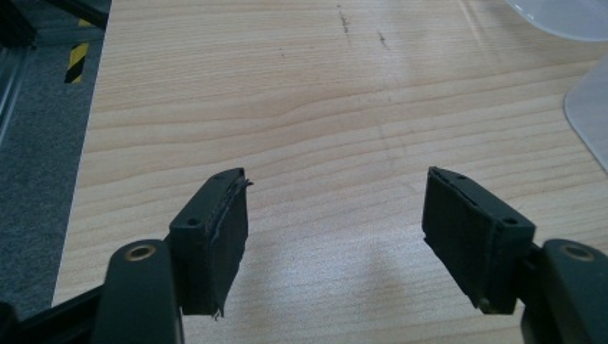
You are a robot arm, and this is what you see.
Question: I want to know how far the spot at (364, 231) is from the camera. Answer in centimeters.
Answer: It's about 14 cm away.

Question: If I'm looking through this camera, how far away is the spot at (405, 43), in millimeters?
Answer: Its depth is about 196 mm.

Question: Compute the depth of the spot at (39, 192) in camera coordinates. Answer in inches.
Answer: 25 in from the camera.

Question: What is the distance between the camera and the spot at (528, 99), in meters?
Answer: Looks like 0.17 m.

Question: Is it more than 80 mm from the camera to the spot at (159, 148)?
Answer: Yes.

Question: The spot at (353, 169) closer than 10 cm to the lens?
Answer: No.

